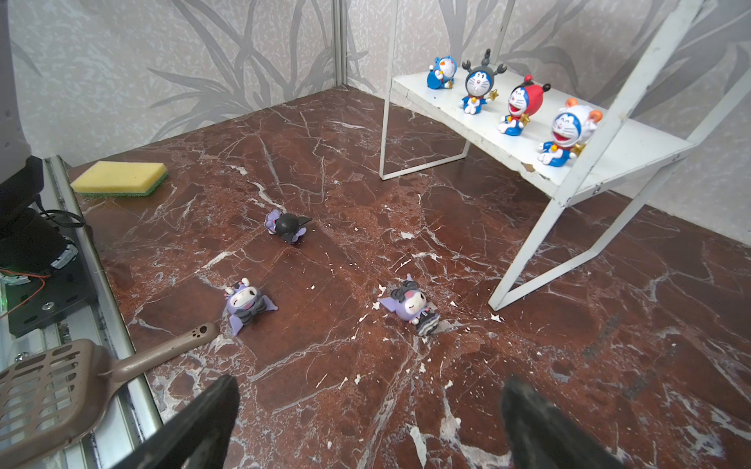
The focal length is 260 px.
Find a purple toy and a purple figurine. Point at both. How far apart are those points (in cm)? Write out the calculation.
Purple toy: pixel (282, 223), depth ≈ 37.0 cm
Purple figurine: pixel (246, 301), depth ≈ 28.7 cm
Offset in the image plane ≈ 8.4 cm
Depth offset = 37.0 - 28.7 = 8.3 cm
Distance = sqrt(offset in the image plane^2 + depth offset^2) = sqrt(8.4^2 + 8.3^2) = 11.8 cm
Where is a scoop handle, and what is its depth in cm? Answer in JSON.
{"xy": [129, 367], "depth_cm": 25.8}
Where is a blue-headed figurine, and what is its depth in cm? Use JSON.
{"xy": [442, 72], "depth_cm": 34.6}
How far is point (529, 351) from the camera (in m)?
0.29
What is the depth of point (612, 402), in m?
0.26
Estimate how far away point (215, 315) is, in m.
0.31
